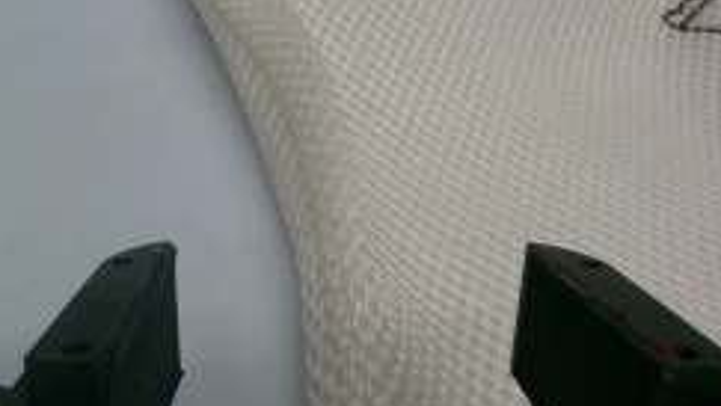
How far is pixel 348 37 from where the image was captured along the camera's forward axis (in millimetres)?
208

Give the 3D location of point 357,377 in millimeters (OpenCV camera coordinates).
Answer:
(-1, 36, 132)

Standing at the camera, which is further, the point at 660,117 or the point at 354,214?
the point at 660,117

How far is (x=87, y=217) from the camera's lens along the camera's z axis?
5.81 inches

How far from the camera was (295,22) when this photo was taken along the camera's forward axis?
202 mm

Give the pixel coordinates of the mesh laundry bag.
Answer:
[577,122]

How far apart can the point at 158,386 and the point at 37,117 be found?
0.112 meters

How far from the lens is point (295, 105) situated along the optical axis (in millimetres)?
178

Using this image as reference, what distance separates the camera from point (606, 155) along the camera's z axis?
0.648 ft

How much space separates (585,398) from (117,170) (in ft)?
0.400

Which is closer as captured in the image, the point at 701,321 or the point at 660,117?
the point at 701,321

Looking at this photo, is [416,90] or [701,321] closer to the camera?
[701,321]

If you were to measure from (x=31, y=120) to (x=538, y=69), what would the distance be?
15.5 centimetres

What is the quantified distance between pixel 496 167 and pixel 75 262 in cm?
11.5

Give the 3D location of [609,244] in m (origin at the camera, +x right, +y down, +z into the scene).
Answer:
(0.064, 0.011, 0.174)

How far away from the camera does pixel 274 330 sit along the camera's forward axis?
140 mm

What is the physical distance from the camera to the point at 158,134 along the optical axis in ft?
0.557

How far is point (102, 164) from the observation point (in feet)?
0.522
